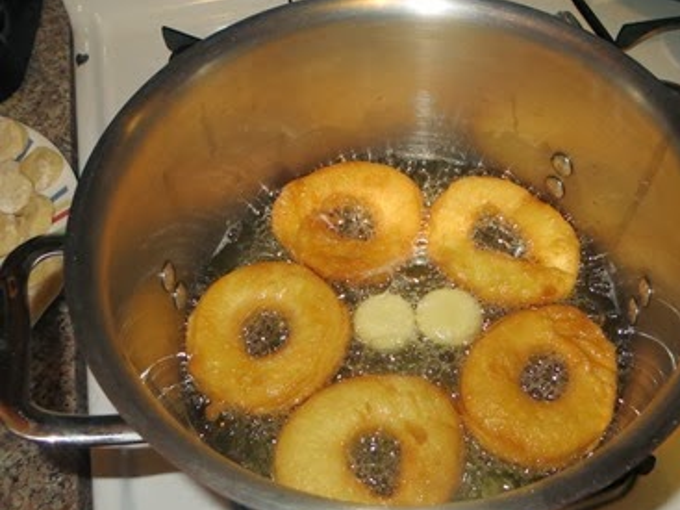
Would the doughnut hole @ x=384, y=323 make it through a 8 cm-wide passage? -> Yes.
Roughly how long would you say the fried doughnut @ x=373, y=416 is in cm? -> 9 cm.
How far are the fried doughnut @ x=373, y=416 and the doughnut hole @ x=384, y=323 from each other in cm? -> 7 cm.
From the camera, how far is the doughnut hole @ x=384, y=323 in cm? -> 67 cm.
